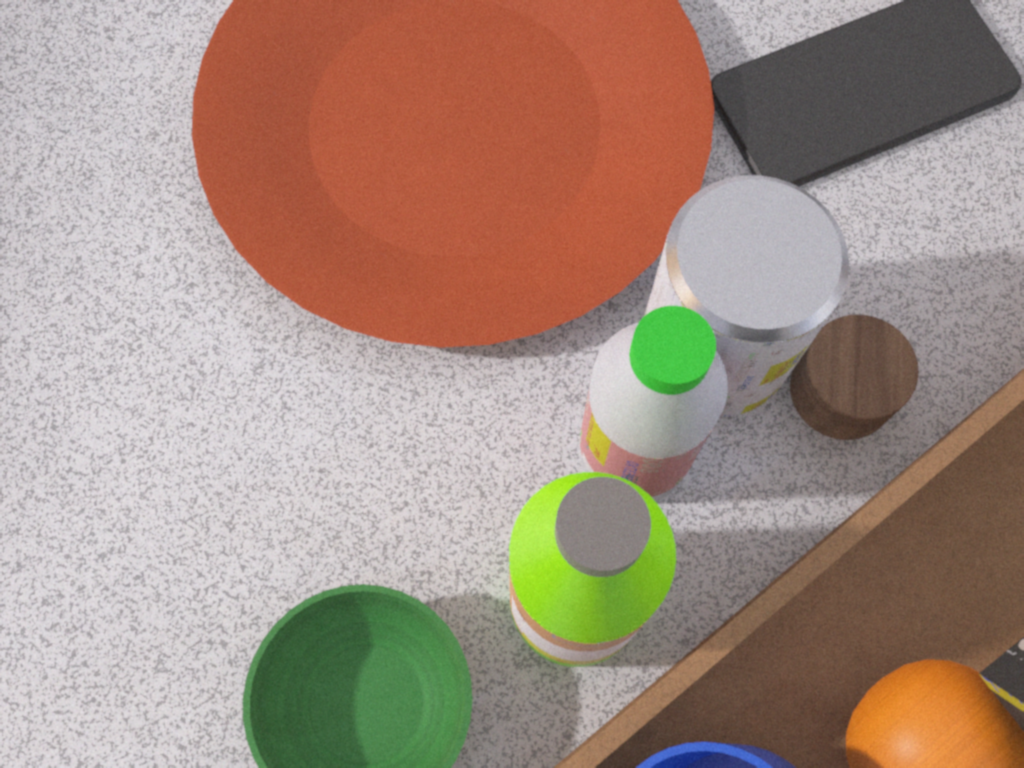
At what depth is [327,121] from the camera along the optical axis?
602 millimetres

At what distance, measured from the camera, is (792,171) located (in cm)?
58.8

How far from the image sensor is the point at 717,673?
1.686ft

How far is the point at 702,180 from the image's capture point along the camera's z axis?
1.868ft

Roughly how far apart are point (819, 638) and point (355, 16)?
1.302 ft

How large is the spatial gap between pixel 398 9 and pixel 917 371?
0.33 m

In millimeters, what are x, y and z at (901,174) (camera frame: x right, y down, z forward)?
(202, -108, 596)

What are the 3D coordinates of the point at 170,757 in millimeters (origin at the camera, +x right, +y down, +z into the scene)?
(-150, 164, 506)

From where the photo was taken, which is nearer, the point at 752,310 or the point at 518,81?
the point at 752,310

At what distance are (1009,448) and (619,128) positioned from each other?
0.25 metres

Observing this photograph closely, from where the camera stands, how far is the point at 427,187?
1.936 ft

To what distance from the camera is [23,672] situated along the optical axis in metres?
0.52

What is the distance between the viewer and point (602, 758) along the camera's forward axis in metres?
0.43

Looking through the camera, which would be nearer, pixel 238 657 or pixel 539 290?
pixel 238 657

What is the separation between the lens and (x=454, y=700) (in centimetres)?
49.4

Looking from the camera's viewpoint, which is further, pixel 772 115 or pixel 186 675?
pixel 772 115

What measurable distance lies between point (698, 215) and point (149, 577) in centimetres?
29.6
